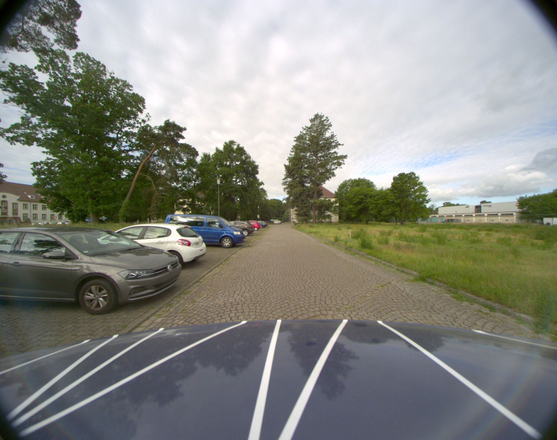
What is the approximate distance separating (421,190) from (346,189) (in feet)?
113

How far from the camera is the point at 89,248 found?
4.71 metres

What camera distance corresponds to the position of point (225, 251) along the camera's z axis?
11.1 meters

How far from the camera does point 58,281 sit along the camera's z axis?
324cm

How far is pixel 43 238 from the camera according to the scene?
3.72m

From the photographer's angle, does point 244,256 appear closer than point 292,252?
Yes

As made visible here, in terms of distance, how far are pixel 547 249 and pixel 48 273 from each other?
57.4 ft

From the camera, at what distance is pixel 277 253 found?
10089 mm

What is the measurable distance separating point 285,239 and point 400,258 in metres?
10.4

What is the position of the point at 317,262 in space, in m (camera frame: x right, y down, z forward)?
(1.50, 1.60, 7.73)

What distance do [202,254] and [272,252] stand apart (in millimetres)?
3857

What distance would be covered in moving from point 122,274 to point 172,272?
111cm

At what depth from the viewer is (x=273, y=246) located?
1270 centimetres

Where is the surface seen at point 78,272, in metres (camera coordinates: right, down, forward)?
(-3.40, 0.86, 3.31)

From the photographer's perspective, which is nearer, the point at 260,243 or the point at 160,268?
the point at 160,268

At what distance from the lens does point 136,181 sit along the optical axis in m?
33.1

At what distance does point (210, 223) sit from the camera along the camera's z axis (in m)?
12.6

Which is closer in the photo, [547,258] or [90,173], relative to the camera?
[547,258]

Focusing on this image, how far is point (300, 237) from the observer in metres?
19.0

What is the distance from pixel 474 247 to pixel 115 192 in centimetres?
4588

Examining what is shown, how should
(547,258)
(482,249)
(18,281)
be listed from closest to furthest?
(18,281) → (547,258) → (482,249)

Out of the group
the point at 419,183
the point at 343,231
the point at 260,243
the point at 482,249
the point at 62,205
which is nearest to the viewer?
the point at 482,249

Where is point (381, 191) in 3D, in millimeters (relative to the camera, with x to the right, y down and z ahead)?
(26696, -7871, 51010)
